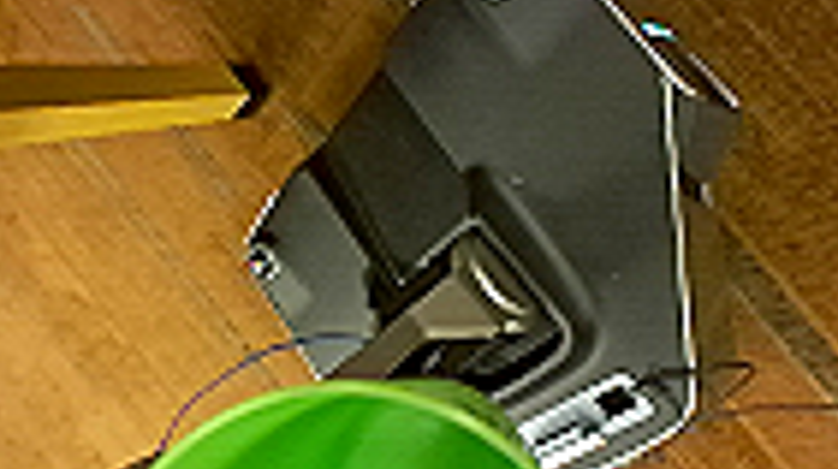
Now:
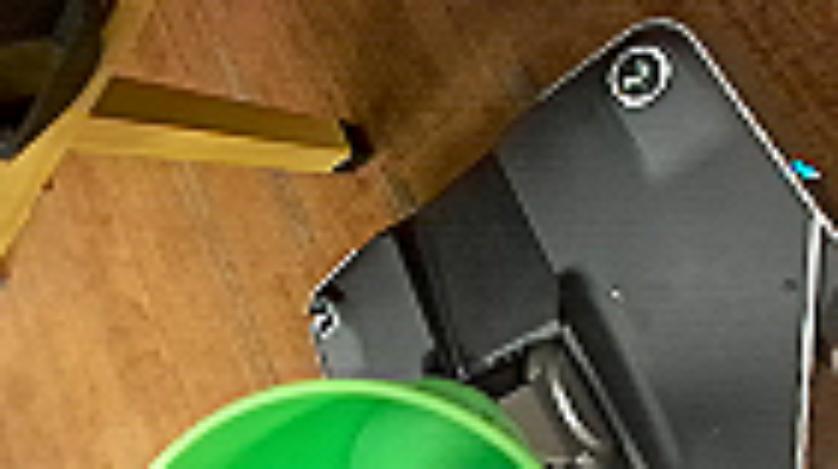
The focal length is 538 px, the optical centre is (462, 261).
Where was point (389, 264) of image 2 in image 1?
[311, 197]
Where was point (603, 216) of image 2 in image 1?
[491, 110]
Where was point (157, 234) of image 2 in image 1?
[71, 220]
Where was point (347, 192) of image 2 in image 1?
[255, 136]
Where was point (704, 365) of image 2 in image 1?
[598, 222]
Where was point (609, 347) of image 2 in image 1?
[518, 226]
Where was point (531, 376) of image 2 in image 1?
[455, 267]
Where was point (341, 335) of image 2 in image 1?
[283, 274]
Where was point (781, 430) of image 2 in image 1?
[664, 261]
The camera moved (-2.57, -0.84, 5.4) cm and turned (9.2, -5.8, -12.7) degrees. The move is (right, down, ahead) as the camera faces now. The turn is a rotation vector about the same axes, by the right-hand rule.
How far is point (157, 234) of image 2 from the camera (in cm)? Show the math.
Match in image 1: (71, 220)
Lens distortion: small
Without the rotation = (71, 220) rotated by (-9.2, 5.8, 12.7) degrees = (160, 233)
Disparity in x = 160 - 157 = 3 px, too small to triangulate
Depth by eye ~ 162.8 cm
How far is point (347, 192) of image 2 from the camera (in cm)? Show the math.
Match in image 1: (255, 136)
Lens distortion: small
Without the rotation = (255, 136) rotated by (-9.2, 5.8, 12.7) degrees = (341, 192)
Disparity in x = 341 - 347 = -6 px, too small to triangulate
Depth by eye ~ 114.0 cm
